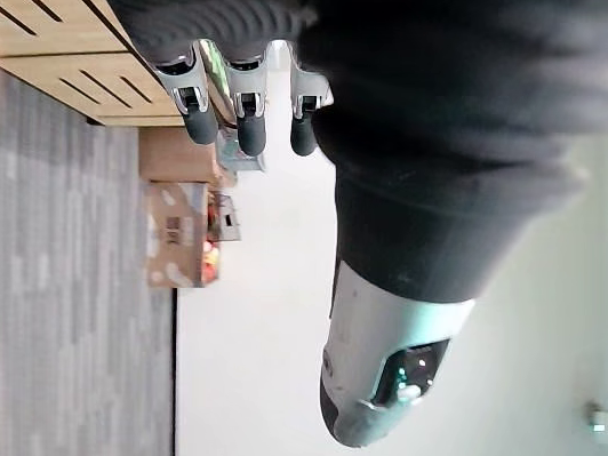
I need to know which of point x=392, y=416 and point x=28, y=384 is farther from the camera.
Answer: point x=28, y=384
I need to know which of point x=48, y=6 and point x=389, y=383 is farther from the camera.
Answer: point x=48, y=6
I need to know which of point x=439, y=335 and point x=49, y=359 is farther from the camera.
Answer: point x=49, y=359
Need depth of point x=111, y=226 from the camera. Answer in cm. Just the number.
Answer: 136.1
